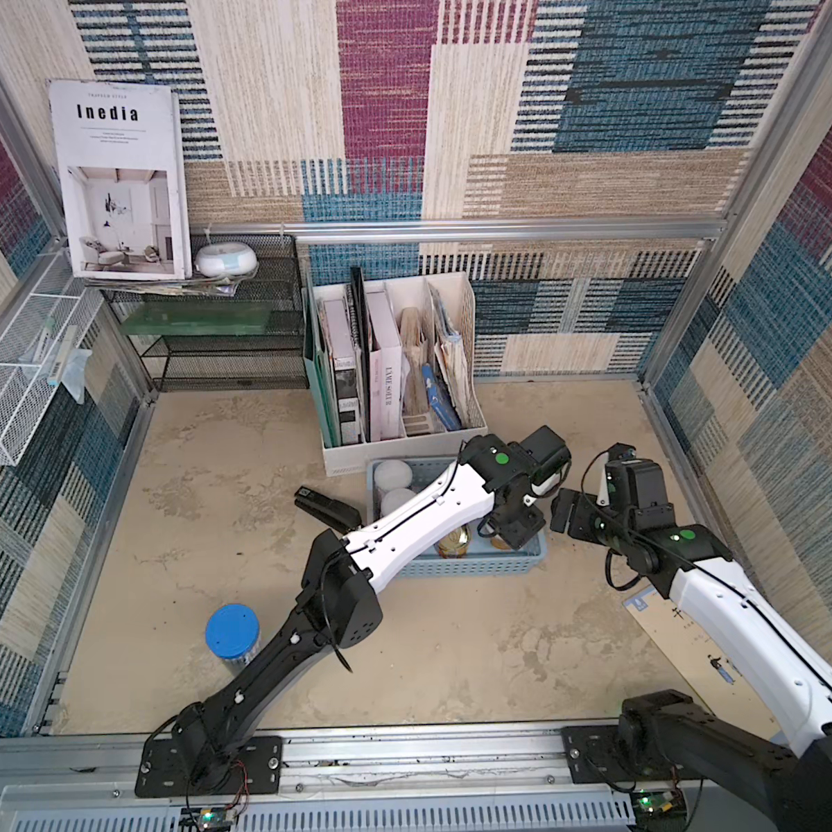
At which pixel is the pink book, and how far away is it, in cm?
(384, 330), 96.4 cm
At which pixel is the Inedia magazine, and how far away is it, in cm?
(125, 169), 78.2 cm
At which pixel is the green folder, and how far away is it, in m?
(321, 369), 0.867 m
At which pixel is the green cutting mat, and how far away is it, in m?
(154, 318), 0.994 m
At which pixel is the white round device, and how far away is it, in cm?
(214, 258), 89.6 cm
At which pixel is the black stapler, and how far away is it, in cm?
(337, 514), 96.1 cm
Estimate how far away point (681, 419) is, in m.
1.16
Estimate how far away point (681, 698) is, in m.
0.67
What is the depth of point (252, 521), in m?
1.01
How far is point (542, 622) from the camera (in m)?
0.88
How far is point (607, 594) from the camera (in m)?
0.91
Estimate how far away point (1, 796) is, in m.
0.73
